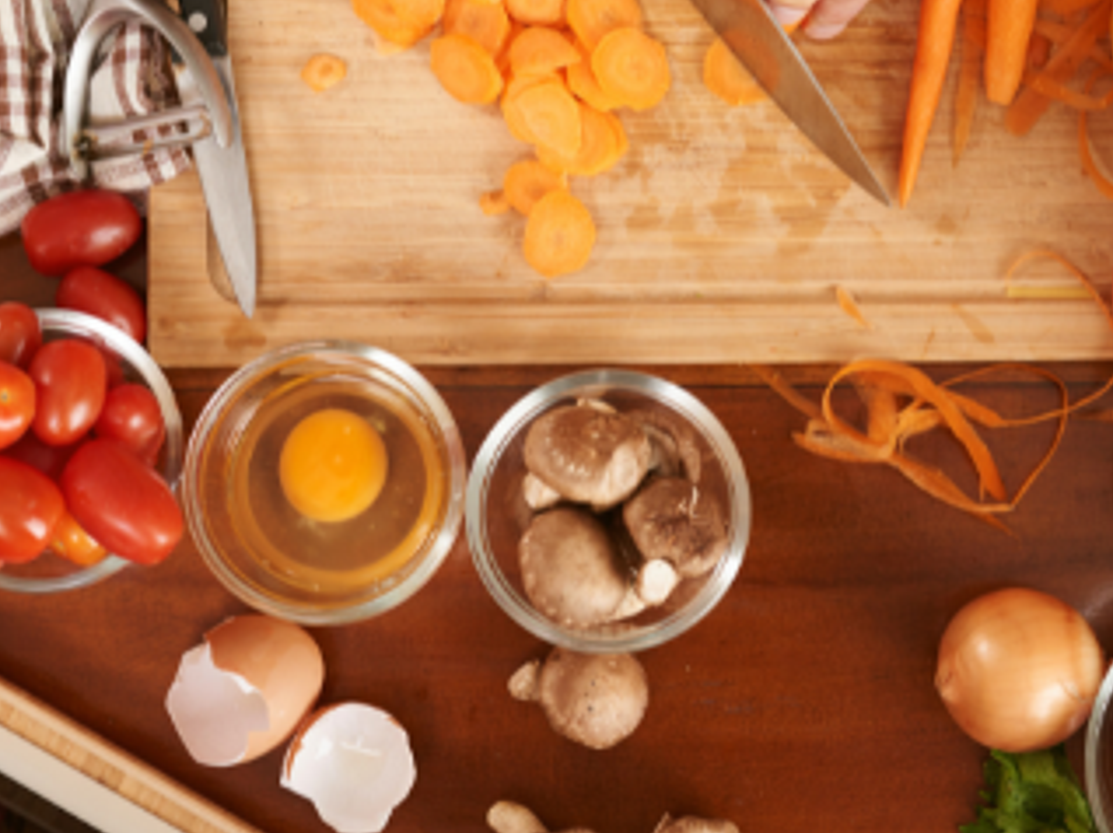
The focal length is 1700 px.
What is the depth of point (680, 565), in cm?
55.6
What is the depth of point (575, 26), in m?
0.598
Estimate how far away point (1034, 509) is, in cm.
60.3
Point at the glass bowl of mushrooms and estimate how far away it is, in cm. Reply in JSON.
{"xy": [607, 512], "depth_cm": 57.4}
